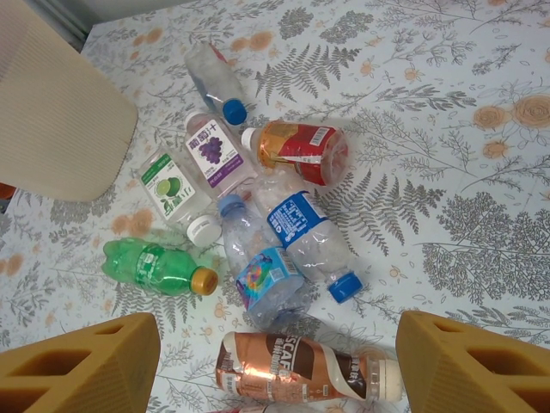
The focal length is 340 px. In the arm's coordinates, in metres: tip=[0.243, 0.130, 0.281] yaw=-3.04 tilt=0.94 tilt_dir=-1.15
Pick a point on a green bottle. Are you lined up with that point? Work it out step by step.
Green bottle: at (167, 271)
Spot straight below the gripper: (390, 346)
Error right in the image ~ -0.229 m
Error up in the image ~ 0.082 m
Image right, in the arm's axes = (cos(yaw), sin(yaw)) = (cos(-3.04), sin(-3.04)) = (-0.995, -0.101)
Image up, in the arm's axes = (-sin(yaw), cos(yaw)) = (0.101, -0.995)
Move = error right * image right + error up * image up = -0.229 * (-0.995, -0.101) + 0.082 * (0.101, -0.995) = (0.236, -0.058) m
New position = tip + move = (0.243, 0.130) + (0.236, -0.058) = (0.479, 0.072) m
Distance to move = sqrt(0.236**2 + (-0.058)**2) = 0.243 m
Lined up (within 0.02 m)? 0.243 >= 0.02, so no
